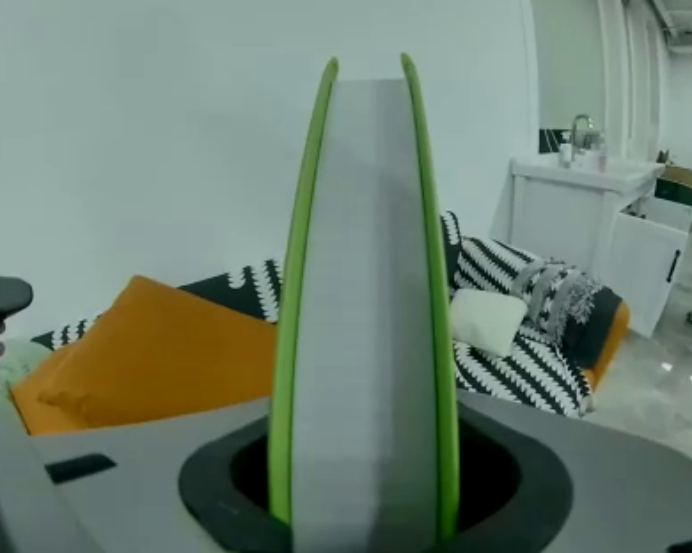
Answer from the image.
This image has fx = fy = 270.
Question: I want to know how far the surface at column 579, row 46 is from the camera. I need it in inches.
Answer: About 45 in

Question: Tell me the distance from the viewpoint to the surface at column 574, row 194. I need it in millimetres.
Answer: About 813 mm

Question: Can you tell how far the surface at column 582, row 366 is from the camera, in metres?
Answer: About 0.56 m

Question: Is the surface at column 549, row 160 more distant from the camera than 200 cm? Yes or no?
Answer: No

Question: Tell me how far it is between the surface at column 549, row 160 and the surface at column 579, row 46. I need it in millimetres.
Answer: About 1436 mm

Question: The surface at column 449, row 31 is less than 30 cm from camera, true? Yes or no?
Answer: No

